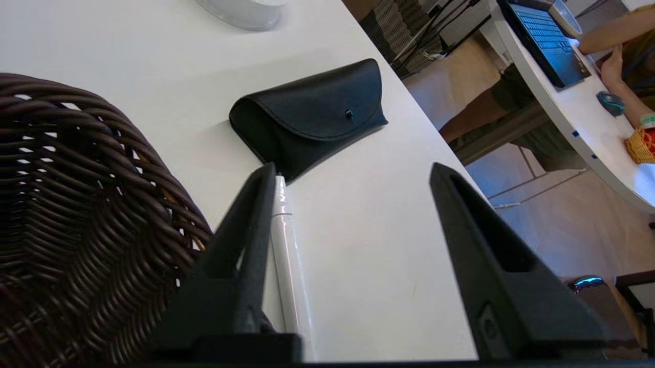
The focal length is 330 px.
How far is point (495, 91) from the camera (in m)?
1.360
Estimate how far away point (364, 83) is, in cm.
33.6
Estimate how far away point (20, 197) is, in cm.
12.9
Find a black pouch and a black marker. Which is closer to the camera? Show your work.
Black pouch: at (312, 115), depth ≈ 27.7 cm
Black marker: at (287, 260), depth ≈ 24.1 cm
Comparison: 24.1 < 27.7
Closer: black marker
